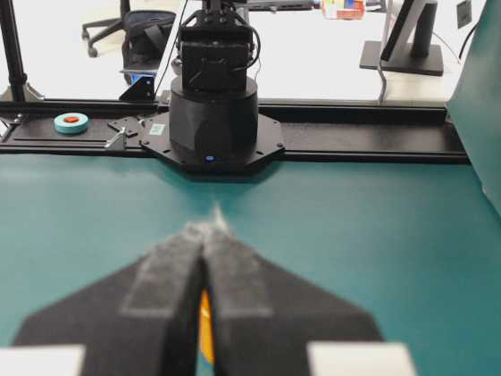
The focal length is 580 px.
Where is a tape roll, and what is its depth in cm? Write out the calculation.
Location: (69, 122)
Endpoints: (54, 123), (87, 123)
Apparent span = 87 − 54 = 33 px
Actual span ≈ 5.1 cm
Distance = focal length × actual span ÷ apparent span = 580 × 5.1 ÷ 33 = 89.6 cm
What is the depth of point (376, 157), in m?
0.84
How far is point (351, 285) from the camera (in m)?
0.60
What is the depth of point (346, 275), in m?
0.61
